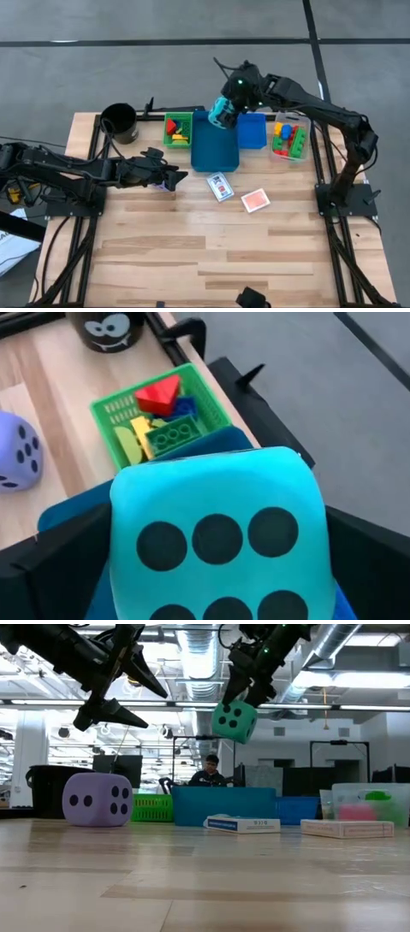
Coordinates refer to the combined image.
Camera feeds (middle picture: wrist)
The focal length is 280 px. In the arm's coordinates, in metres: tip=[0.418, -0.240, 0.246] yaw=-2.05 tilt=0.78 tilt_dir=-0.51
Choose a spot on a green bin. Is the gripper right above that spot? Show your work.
Green bin: at (164, 414)
Going straight down, the gripper lands at: (216, 514)
Error right in the picture: about -0.039 m
Error up in the picture: about 0.192 m
Picture right, in the arm's axes = (cos(yaw), sin(yaw)) = (cos(-2.05), sin(-2.05)) = (-0.461, -0.887)
Picture up, in the arm's axes = (-sin(yaw), cos(yaw)) = (0.887, -0.461)
Move = error right * picture right + error up * picture up = -0.039 * (-0.461, -0.887) + 0.192 * (0.887, -0.461) = (0.188, -0.054) m
Target = tip + move = (0.418, -0.240) + (0.188, -0.054) = (0.606, -0.294) m
Distance to move = sqrt(0.188^2 + (-0.054)^2) = 0.196 m
Lined up (within 0.02 m)? 0.196 >= 0.02, so no
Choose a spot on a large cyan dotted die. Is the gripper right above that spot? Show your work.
Large cyan dotted die: at (214, 535)
Going straight down, the gripper lands at: (216, 514)
Error right in the picture: about -0.003 m
Error up in the picture: about -0.012 m
Picture right, in the arm's axes = (cos(yaw), sin(yaw)) = (cos(-2.05), sin(-2.05)) = (-0.461, -0.887)
Picture up, in the arm's axes = (-sin(yaw), cos(yaw)) = (0.887, -0.461)
Move = error right * picture right + error up * picture up = -0.003 * (-0.461, -0.887) + (-0.012) * (0.887, -0.461) = (-0.009, 0.008) m
Target = tip + move = (0.418, -0.240) + (-0.009, 0.008) = (0.409, -0.232) m
Distance to move = sqrt((-0.009)^2 + 0.008^2) = 0.012 m
Lined up (within 0.02 m)? 0.012 < 0.02, so yes
